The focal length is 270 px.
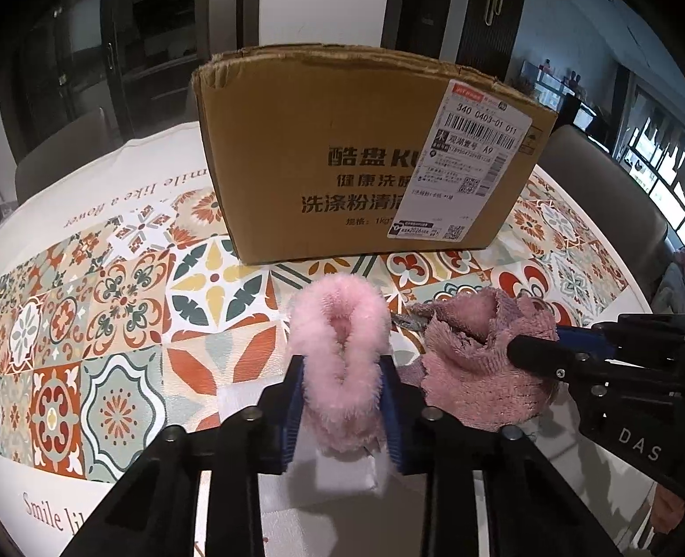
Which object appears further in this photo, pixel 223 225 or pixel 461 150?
pixel 223 225

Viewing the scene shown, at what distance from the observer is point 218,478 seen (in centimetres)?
4.7

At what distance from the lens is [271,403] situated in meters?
0.08

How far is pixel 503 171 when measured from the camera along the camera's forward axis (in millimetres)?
163

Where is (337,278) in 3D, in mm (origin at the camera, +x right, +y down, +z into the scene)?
(-3, 0, 137)

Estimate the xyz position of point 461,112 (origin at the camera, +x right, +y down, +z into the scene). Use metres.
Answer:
(0.068, -0.097, 0.125)

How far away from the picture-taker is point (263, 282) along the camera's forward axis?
199mm

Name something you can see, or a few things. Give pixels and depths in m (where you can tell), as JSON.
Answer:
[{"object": "patterned tile cloth", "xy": [123, 312], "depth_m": 0.170}, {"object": "brown cardboard box", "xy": [366, 170], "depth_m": 0.153}, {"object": "fluffy light-pink ring-shaped headband", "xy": [340, 329]}]

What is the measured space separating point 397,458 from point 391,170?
0.490ft

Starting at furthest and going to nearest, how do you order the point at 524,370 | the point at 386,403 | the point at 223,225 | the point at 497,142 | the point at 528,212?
the point at 528,212 → the point at 223,225 → the point at 497,142 → the point at 524,370 → the point at 386,403

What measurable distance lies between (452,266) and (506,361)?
119mm

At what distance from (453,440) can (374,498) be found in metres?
0.09

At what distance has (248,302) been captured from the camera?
18.7 centimetres

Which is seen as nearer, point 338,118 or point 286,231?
point 338,118

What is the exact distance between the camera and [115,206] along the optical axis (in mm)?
255

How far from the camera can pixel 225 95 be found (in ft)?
0.33

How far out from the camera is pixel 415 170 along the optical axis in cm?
15.8

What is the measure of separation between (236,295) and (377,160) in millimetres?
135
